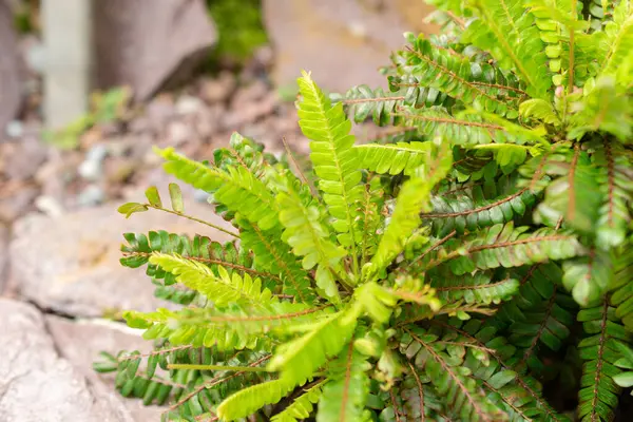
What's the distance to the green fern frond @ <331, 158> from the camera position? 50.5 centimeters
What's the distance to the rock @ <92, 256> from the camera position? 73.1 centimeters
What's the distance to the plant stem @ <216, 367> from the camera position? 48.8 centimeters
